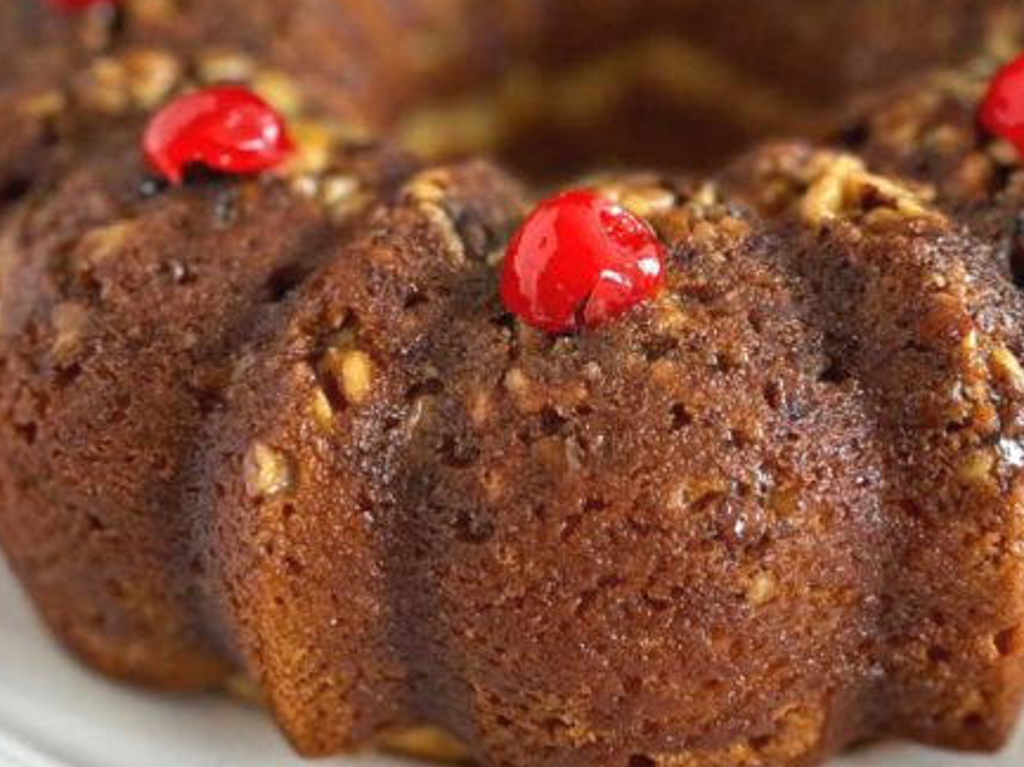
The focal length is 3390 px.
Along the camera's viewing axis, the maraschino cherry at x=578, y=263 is 50.5 centimeters out.
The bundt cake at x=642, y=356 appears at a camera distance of 50.6 centimeters.
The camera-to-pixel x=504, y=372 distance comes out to 50.9 centimeters.
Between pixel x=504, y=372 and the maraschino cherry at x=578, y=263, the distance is 2.0 centimeters.
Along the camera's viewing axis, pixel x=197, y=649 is 53.8 centimeters out.
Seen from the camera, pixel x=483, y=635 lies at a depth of 50.7 centimeters.
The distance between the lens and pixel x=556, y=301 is 50.6 centimeters.
